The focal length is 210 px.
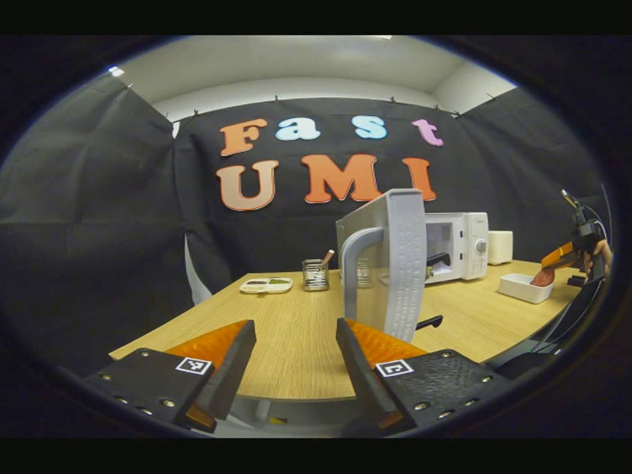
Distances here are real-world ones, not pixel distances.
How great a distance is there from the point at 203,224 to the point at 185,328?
81.9 cm

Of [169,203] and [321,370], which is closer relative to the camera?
[321,370]

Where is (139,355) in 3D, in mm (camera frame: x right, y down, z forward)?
(-82, 65, 56)

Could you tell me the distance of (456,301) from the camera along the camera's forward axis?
0.382 meters

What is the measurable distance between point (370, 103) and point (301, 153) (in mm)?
577

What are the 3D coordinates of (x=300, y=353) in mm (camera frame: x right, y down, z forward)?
(-19, 204, 279)

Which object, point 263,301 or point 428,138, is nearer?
point 263,301

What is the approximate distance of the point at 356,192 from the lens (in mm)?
983

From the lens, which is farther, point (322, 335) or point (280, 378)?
point (322, 335)

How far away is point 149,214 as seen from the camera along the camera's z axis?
76.5 cm

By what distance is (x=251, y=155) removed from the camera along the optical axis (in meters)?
0.978

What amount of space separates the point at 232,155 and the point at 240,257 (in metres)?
0.631

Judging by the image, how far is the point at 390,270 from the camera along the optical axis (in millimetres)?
166

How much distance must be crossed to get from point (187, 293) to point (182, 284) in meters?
0.081

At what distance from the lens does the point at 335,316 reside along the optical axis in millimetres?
422

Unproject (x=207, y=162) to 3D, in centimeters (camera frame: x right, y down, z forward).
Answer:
(-58.7, -47.8, 98.5)

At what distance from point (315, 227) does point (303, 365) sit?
807 mm

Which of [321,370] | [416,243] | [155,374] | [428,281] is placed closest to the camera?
[155,374]

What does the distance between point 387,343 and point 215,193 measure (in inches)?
43.52

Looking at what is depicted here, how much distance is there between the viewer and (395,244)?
0.164m

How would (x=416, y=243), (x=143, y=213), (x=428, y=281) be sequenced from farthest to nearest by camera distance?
(x=143, y=213), (x=428, y=281), (x=416, y=243)

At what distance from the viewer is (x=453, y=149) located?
970 millimetres

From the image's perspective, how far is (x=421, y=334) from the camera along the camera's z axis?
0.286 metres
